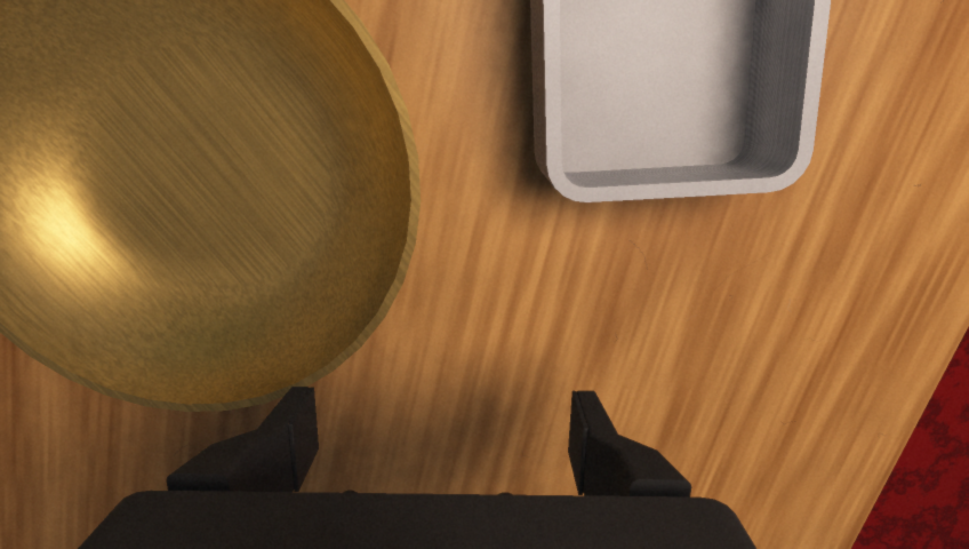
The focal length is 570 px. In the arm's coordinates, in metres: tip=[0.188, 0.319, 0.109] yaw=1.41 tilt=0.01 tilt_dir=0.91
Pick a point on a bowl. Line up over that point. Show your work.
Bowl: at (199, 193)
Where the gripper would land: (451, 344)
Error right in the image ~ -0.092 m
Error up in the image ~ 0.061 m
Image right, in the arm's axes = (cos(yaw), sin(yaw)) = (cos(1.41), sin(1.41)) = (0.160, 0.987)
Image up, in the arm's axes = (-sin(yaw), cos(yaw)) = (-0.987, 0.160)
Move = error right * image right + error up * image up = -0.092 * (0.160, 0.987) + 0.061 * (-0.987, 0.160) = (-0.075, -0.081) m
Target = tip + move = (0.188, 0.319) + (-0.075, -0.081) = (0.113, 0.238) m
Length of the move = sqrt((-0.075)**2 + (-0.081)**2) = 0.110 m
Lined up already (within 0.02 m)? 0.110 >= 0.02, so no
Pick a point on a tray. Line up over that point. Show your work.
Tray: at (675, 95)
Where the gripper would land: (451, 344)
Error right in the image ~ 0.079 m
Error up in the image ~ 0.097 m
Image right, in the arm's axes = (cos(yaw), sin(yaw)) = (cos(1.41), sin(1.41)) = (0.160, 0.987)
Image up, in the arm's axes = (-sin(yaw), cos(yaw)) = (-0.987, 0.160)
Move = error right * image right + error up * image up = 0.079 * (0.160, 0.987) + 0.097 * (-0.987, 0.160) = (-0.083, 0.093) m
Target = tip + move = (0.188, 0.319) + (-0.083, 0.093) = (0.105, 0.412) m
Length of the move = sqrt((-0.083)**2 + 0.093**2) = 0.125 m
Lined up already (within 0.02 m)? 0.125 >= 0.02, so no
